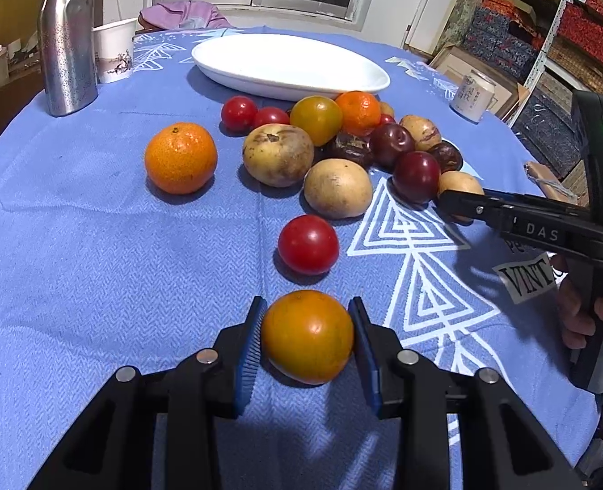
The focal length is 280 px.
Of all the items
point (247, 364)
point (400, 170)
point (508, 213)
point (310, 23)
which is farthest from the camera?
point (310, 23)

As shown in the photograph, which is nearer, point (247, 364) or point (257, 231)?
point (247, 364)

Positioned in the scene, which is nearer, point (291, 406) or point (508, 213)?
point (291, 406)

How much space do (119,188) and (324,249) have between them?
0.463 ft

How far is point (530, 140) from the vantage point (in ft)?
2.966

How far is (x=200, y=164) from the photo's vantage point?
146 millimetres

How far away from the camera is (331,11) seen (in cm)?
111.6

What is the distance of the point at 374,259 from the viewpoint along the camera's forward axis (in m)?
0.161

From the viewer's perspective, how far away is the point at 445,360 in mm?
122

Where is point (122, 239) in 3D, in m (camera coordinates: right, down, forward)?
(-0.102, -0.002, 0.132)

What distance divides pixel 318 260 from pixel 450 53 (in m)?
1.729

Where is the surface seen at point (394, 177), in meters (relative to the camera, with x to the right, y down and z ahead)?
(0.070, -0.051, 0.197)

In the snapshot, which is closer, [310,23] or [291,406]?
[291,406]

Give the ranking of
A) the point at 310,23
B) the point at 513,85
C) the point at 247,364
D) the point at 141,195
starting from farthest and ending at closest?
1. the point at 310,23
2. the point at 513,85
3. the point at 141,195
4. the point at 247,364

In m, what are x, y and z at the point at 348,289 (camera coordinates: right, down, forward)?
(0.025, 0.024, 0.145)

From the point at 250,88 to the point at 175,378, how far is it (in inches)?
9.71

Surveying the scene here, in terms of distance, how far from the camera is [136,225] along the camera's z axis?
5.52 inches

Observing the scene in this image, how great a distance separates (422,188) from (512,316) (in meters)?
0.116

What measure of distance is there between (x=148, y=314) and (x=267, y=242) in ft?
0.247

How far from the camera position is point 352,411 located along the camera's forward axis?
0.103m

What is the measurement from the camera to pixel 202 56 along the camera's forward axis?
0.877 ft

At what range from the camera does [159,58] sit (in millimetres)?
314

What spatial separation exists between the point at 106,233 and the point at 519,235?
0.236 meters
